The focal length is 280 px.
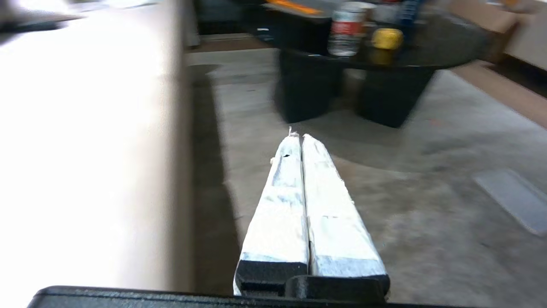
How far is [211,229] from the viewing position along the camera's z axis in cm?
86.2

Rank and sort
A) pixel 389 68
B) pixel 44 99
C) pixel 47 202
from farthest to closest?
pixel 389 68 > pixel 44 99 > pixel 47 202

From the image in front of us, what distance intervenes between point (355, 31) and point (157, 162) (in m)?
0.63

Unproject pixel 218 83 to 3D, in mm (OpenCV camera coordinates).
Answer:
(-306, -418, 1553)

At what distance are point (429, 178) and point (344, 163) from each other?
1.041 feet

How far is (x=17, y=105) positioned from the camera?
564 mm

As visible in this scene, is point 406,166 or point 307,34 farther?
point 406,166

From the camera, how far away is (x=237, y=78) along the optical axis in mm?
1611

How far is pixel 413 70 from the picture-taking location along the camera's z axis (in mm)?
777

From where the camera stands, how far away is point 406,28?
1.04 meters

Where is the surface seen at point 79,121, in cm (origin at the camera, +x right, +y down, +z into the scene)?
(-36.8, -7.0, 52.6)

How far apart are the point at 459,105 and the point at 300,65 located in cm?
96.4

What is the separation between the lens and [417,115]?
1364 millimetres

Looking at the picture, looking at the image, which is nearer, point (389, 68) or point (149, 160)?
point (149, 160)

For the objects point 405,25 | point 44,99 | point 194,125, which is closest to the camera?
point 44,99

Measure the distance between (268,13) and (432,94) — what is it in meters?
1.01

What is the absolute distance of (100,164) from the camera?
43.6 cm

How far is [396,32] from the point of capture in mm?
836

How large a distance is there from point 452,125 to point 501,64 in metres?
0.99

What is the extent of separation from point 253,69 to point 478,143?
4.037ft

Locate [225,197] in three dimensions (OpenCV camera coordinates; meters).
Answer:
(-0.163, 0.135, 0.957)

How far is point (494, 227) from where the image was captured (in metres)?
0.89

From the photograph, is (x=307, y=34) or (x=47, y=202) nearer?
(x=47, y=202)
